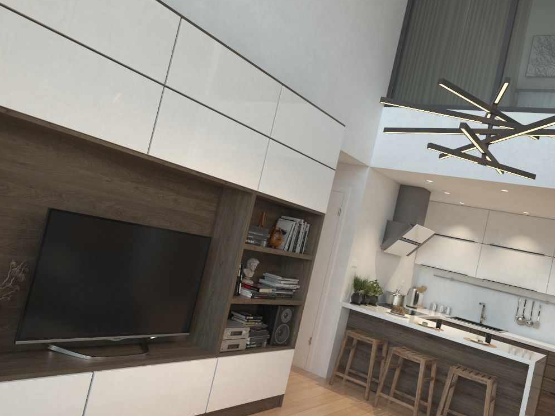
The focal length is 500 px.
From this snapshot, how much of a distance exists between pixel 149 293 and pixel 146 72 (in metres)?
1.35

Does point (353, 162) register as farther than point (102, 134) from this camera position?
Yes

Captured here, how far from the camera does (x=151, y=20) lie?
101 inches

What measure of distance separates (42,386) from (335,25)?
3.75m

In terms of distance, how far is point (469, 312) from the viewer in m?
7.00

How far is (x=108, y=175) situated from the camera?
2.88m

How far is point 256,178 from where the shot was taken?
345 cm

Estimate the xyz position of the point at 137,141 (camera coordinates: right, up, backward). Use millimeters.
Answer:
(-737, 352, -2607)

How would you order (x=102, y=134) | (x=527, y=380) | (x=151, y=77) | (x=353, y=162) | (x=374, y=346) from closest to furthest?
(x=102, y=134) < (x=151, y=77) < (x=527, y=380) < (x=374, y=346) < (x=353, y=162)

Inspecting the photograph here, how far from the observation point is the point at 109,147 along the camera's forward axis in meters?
2.53

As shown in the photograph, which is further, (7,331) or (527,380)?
(527,380)

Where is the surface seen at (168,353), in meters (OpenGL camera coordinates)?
(-0.70, -0.93, -3.18)

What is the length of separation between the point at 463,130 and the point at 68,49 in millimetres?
1767

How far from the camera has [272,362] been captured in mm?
3984

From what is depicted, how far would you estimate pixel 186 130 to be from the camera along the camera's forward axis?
113 inches

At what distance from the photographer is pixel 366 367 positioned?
214 inches

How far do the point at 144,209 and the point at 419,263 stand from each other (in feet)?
16.6

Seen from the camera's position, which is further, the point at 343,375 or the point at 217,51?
the point at 343,375

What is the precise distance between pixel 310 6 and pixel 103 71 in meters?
2.40

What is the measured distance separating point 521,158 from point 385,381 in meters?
2.66

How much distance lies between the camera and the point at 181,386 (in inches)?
125

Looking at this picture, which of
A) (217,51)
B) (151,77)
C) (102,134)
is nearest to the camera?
(102,134)

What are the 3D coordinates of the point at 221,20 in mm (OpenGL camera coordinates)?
(-385, 1294, -3426)
